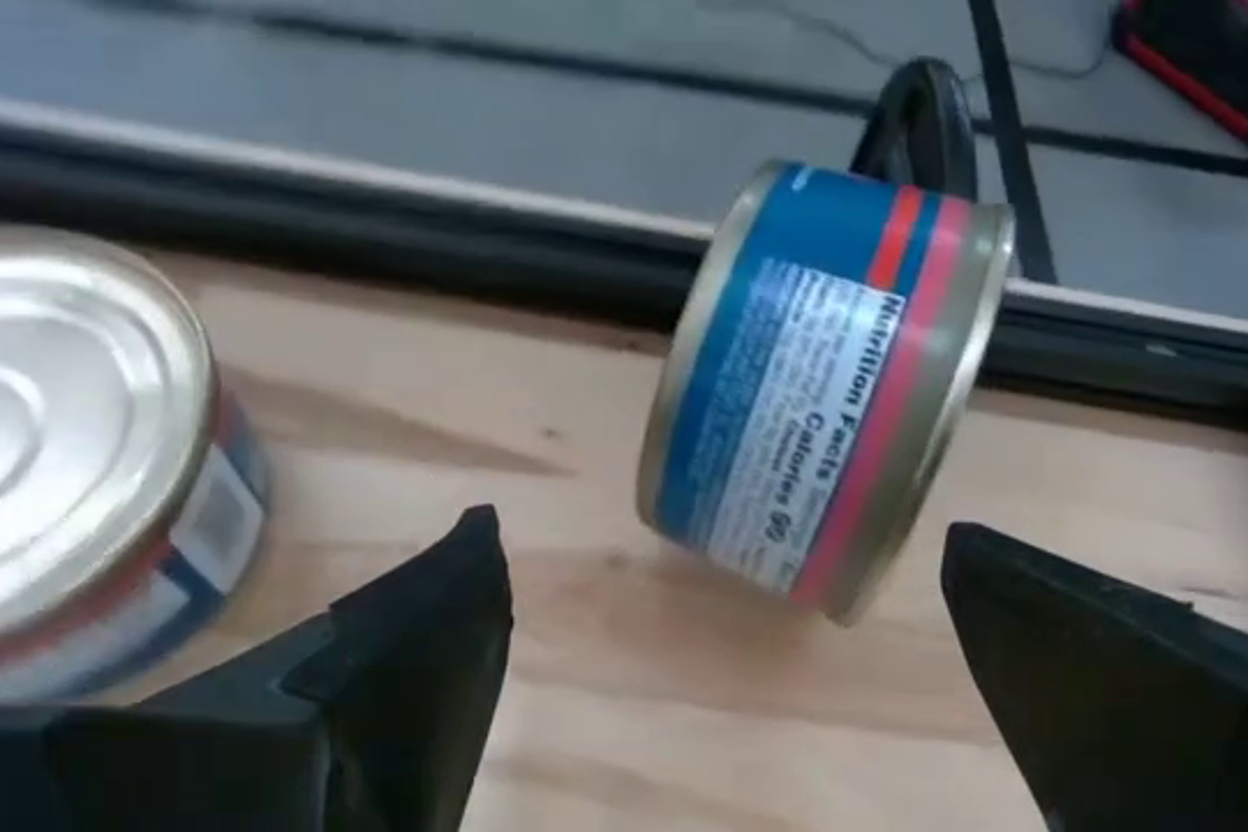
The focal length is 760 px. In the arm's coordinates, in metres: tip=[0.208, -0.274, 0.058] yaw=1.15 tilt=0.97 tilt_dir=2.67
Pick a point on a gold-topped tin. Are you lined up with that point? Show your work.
Gold-topped tin: at (58, 451)
Spot straight below the gripper: (696, 682)
Error right in the picture ≈ -0.117 m
Error up in the picture ≈ 0.023 m
Picture right, in the arm's axes = (cos(yaw), sin(yaw)) = (cos(1.15), sin(1.15)) = (0.408, 0.913)
Picture up, in the arm's axes = (-sin(yaw), cos(yaw)) = (-0.913, 0.408)
Move = error right × picture right + error up × picture up = -0.117 × (0.408, 0.913) + 0.023 × (-0.913, 0.408) = (-0.069, -0.097) m
Target = tip + move = (0.208, -0.274) + (-0.069, -0.097) = (0.139, -0.371) m
Length of the move = √((-0.069)² + (-0.097)²) = 0.119 m
Lined up (within 0.02 m)? 0.119 ≥ 0.02, so no
